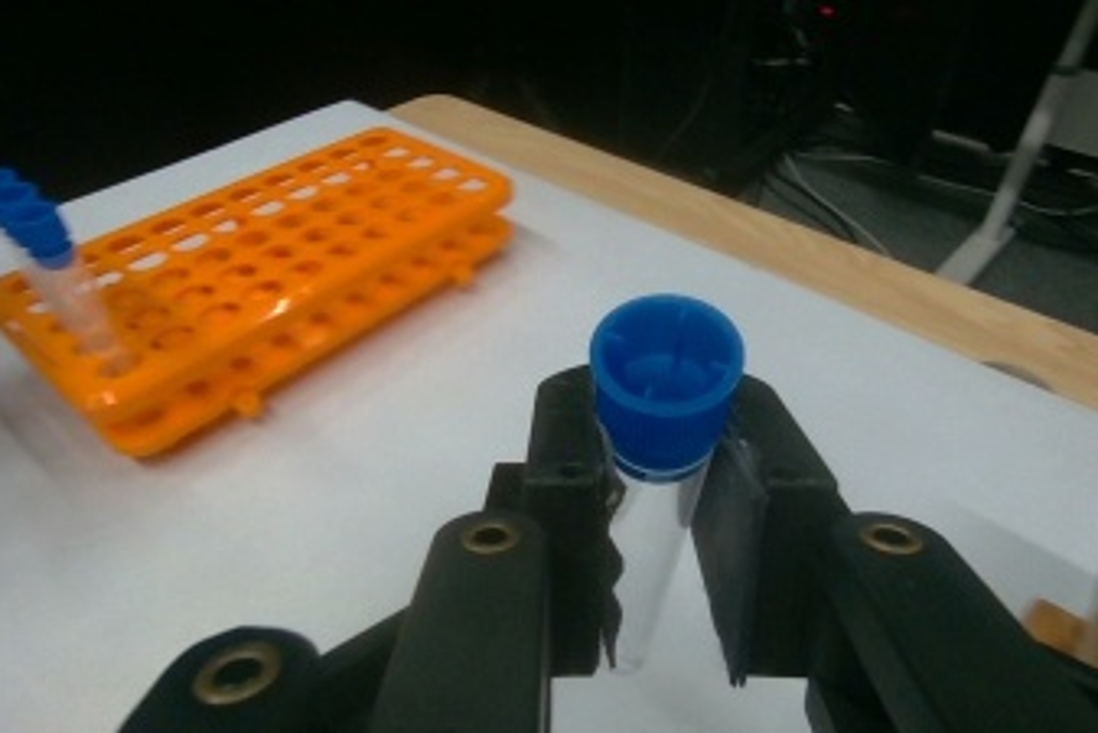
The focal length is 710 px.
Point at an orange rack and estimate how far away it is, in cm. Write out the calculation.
Position in the image: (255, 275)
Endpoints: (47, 378), (509, 192)
Apparent span = √((509 - 47)² + (378 - 192)²) = 498 px
Real span ≈ 23.6 cm
Distance from the camera = focal length · real span / apparent span = 710 · 23.6 / 498 = 33.6 cm
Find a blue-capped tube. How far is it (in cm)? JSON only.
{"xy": [669, 343], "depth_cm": 8.5}
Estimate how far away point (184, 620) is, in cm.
25.8
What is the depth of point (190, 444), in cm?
32.0
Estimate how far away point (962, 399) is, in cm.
34.3
